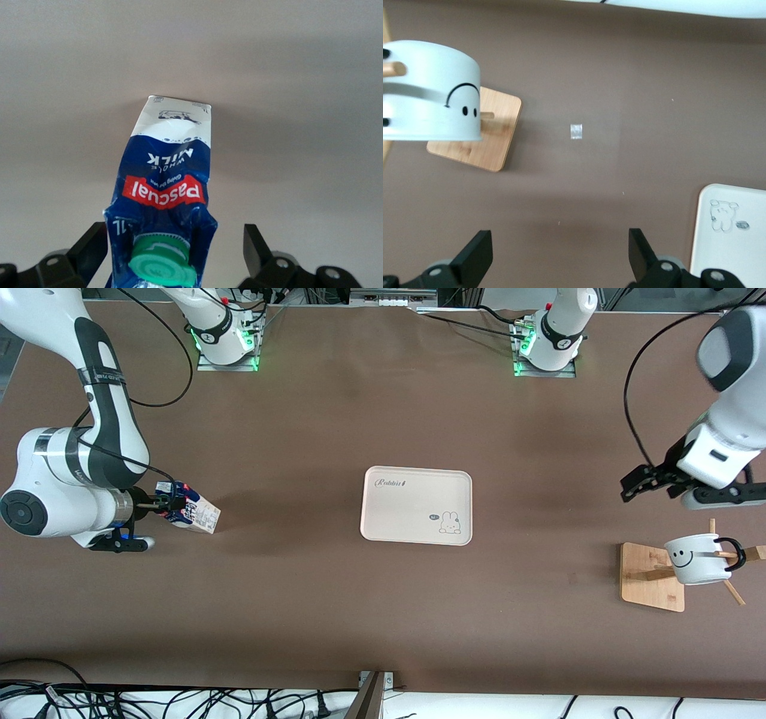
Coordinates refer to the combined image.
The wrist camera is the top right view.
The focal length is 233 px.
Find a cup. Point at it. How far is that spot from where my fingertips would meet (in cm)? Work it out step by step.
Where the fingertips would meet: pixel (561, 234), depth ≈ 16.4 cm
Cup: pixel (428, 89), depth ≈ 20.3 cm
Ahead = object depth - fingertip depth = 20.3 - 16.4 = 3.9 cm
Right of the fingertips ≈ -12.1 cm
Down from the fingertips ≈ -11.2 cm
Distance = √(ahead² + right² + down²) = √(3.9² + (-12.1)² + (-11.2)²) = 16.9 cm
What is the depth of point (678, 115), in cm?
49.3
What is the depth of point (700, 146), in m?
0.490
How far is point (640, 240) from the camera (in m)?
0.130
